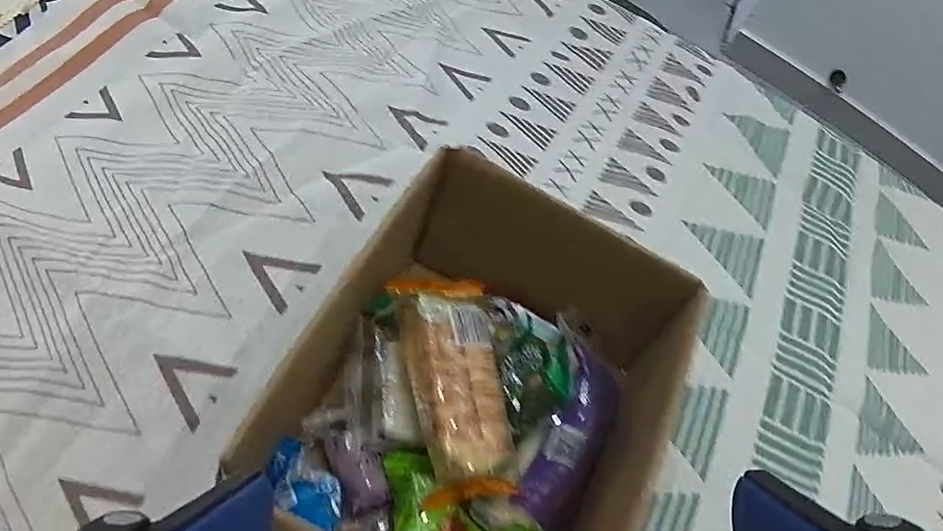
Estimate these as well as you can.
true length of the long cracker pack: 0.091 m
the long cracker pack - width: 0.039 m
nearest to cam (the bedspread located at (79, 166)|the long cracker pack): The long cracker pack
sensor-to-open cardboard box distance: 0.357 m
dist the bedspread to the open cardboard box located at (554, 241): 0.294 m
